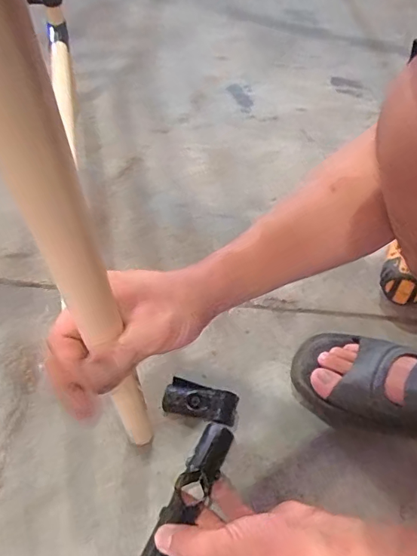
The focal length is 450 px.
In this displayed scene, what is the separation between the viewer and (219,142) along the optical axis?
88.1 cm

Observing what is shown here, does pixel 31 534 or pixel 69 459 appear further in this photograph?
pixel 69 459

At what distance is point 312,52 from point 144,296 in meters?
1.066

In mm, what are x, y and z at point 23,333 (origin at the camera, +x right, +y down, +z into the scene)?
(-236, 70, 591)

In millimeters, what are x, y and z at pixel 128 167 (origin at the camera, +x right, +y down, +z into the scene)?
(-144, -199, 805)

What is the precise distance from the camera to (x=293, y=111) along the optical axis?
960mm

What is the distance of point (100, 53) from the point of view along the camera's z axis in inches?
42.97

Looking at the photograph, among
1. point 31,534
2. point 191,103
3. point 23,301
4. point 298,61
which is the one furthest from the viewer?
point 298,61

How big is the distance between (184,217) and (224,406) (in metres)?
0.335

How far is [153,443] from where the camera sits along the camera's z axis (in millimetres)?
517

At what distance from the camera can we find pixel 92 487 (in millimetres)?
484

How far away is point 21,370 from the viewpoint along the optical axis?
1.849 feet

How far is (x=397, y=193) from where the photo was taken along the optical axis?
268 mm

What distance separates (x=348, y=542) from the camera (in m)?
0.334

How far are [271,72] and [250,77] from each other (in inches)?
2.36

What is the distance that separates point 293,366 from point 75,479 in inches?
10.81

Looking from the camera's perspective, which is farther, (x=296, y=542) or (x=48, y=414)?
(x=48, y=414)

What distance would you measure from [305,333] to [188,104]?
59.0 centimetres

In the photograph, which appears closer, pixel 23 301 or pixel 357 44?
pixel 23 301

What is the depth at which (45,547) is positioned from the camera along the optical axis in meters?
0.450

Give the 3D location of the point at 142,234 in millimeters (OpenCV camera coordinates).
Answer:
(-103, -70, 710)

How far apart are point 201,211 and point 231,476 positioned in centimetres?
41.5

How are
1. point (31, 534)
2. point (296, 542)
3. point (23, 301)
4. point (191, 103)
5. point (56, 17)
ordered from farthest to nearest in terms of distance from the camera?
point (191, 103) → point (56, 17) → point (23, 301) → point (31, 534) → point (296, 542)
